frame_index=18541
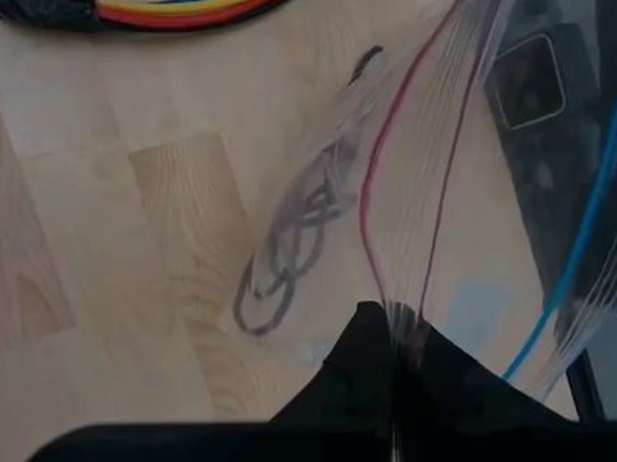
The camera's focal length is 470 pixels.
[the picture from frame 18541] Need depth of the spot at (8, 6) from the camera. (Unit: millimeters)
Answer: 203 mm
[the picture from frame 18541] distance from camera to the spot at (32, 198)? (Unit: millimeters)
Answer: 210 mm
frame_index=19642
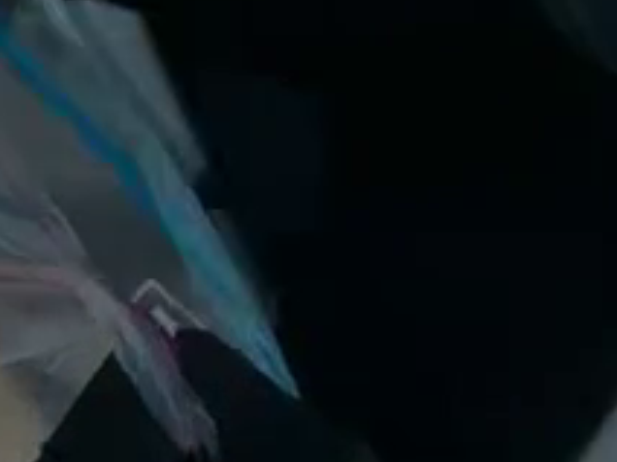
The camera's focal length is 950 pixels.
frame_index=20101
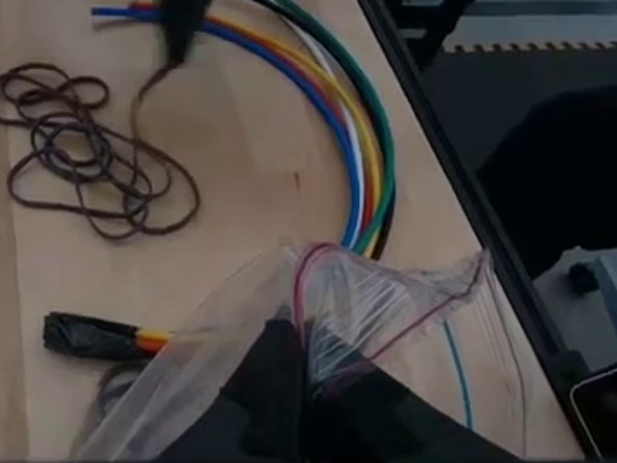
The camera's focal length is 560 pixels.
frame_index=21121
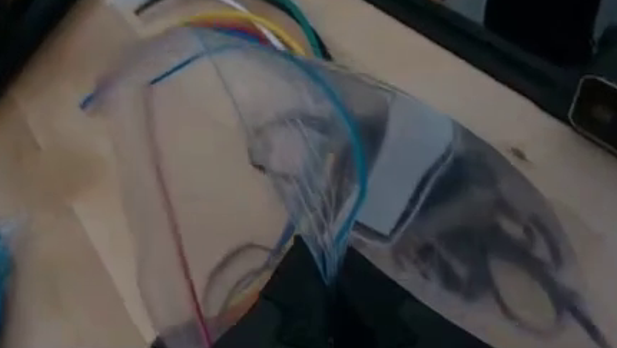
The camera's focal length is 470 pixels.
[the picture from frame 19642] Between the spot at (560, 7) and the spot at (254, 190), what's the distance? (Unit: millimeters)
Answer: 246 mm
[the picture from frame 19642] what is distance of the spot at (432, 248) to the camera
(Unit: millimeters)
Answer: 649 mm
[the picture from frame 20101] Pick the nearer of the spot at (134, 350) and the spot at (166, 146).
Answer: the spot at (134, 350)
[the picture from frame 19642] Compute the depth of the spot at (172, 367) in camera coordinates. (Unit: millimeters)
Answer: 94 mm
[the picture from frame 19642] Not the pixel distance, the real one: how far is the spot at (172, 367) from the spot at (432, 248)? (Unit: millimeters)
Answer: 562 mm
